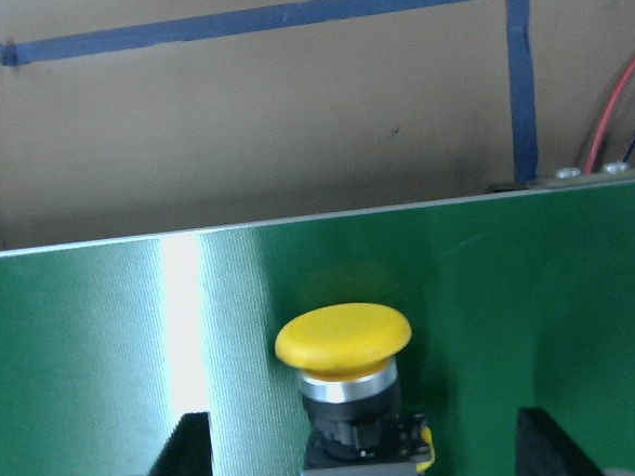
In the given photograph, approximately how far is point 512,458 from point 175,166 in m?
0.187

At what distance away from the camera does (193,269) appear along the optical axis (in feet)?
0.561

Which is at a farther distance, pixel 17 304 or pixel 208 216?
pixel 208 216

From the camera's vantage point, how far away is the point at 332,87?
0.752 feet

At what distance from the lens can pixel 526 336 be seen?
15.9 cm

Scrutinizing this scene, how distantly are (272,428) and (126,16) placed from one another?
0.197 meters

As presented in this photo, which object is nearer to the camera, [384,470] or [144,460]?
[384,470]

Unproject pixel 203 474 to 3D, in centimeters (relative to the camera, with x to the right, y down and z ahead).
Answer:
(-3.1, 6.5, 13.9)

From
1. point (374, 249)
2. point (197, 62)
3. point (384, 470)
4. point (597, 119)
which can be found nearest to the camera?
point (384, 470)

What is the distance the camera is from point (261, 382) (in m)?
0.172

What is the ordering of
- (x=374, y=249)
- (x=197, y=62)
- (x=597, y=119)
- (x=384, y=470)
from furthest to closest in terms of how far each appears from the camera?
(x=197, y=62) → (x=597, y=119) → (x=374, y=249) → (x=384, y=470)

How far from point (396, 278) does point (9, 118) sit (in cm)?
21.2

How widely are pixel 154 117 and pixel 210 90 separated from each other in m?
0.030

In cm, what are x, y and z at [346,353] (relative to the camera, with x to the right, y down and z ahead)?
(0.8, 3.3, 14.3)

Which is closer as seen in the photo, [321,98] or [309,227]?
[309,227]

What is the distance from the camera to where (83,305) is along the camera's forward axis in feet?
0.583

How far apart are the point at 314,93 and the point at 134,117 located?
0.287 feet

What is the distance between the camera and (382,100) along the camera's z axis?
227 millimetres

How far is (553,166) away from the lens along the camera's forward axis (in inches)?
8.64

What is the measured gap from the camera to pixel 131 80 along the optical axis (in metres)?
0.241

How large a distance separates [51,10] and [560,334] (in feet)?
0.863

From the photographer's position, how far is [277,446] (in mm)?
174

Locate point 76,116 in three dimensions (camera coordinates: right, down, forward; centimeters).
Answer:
(-11.7, -5.9, 24.6)
